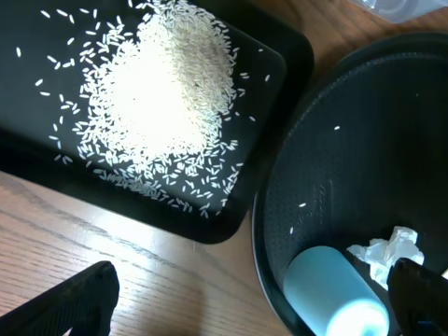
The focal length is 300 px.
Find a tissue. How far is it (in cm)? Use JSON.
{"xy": [385, 251], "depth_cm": 31.4}
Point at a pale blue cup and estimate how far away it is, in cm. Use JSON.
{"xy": [331, 298], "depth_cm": 25.2}
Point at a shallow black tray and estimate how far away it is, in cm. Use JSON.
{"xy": [6, 117], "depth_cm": 23.3}
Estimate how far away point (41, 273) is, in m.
0.261
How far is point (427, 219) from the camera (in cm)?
34.1
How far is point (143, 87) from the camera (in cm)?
25.2
